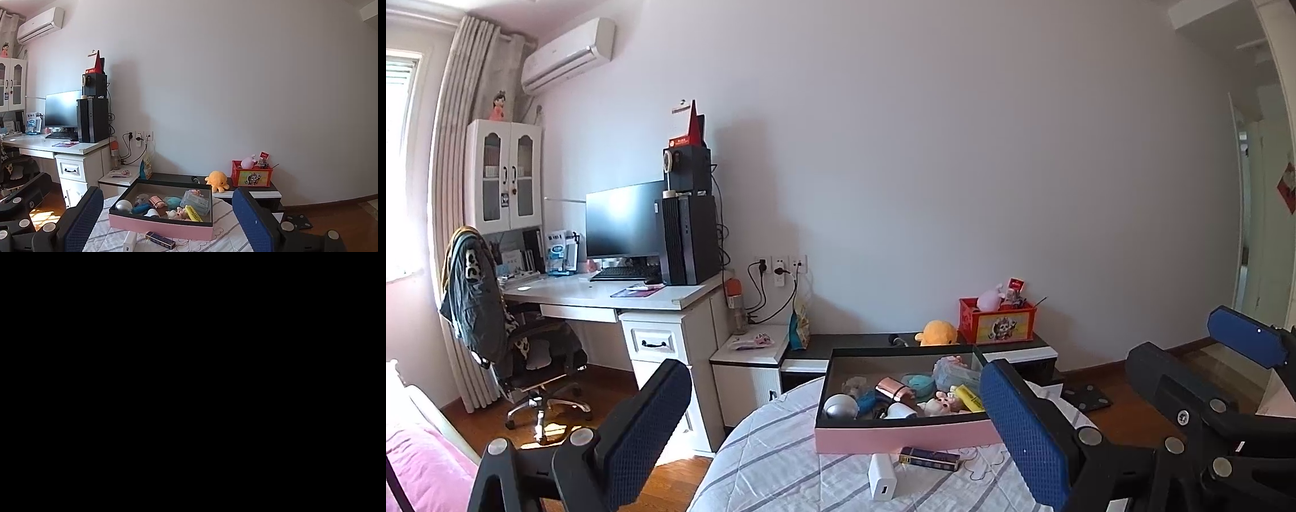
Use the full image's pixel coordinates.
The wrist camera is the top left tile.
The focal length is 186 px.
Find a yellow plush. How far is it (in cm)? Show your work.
Position in the image: (217, 180)
Opposite edges: (212, 171), (221, 193)
Size in pixels = √((221 − 212)² + (193 − 171)²) = 24 px
True size ≈ 18.0 cm
Distance = focal length × true size / size in pixels = 186 × 18.0 / 24 = 139.5 cm
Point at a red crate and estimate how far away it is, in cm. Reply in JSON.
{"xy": [251, 177], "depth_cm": 137.6}
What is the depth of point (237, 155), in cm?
158.3
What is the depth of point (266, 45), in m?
1.36
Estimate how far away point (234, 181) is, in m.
1.44
